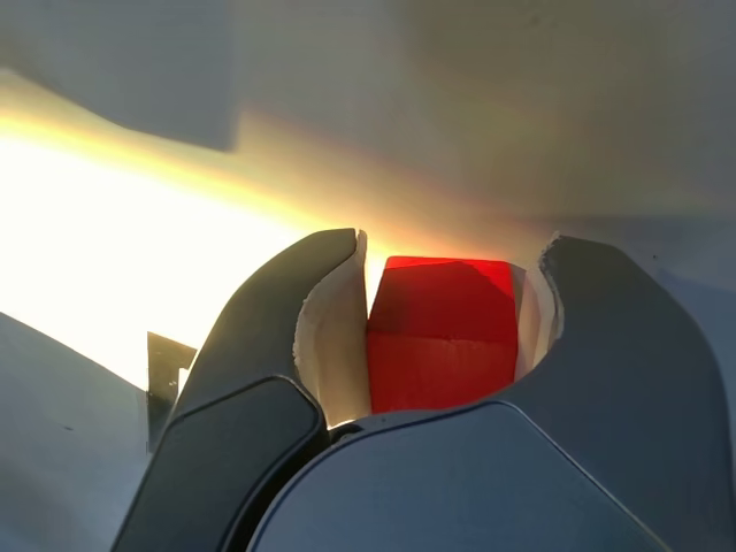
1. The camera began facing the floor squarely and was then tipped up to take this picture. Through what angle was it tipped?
35 degrees.
